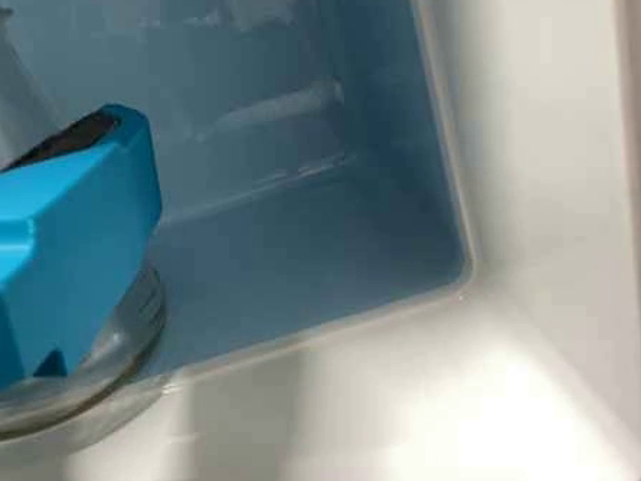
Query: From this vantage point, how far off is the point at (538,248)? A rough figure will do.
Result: Roughly 14 centimetres from the viewpoint.
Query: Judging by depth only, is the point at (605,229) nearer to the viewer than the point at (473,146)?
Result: Yes.
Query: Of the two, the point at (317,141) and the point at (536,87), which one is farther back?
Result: The point at (317,141) is the farther one.
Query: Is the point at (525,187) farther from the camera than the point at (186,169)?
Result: No.
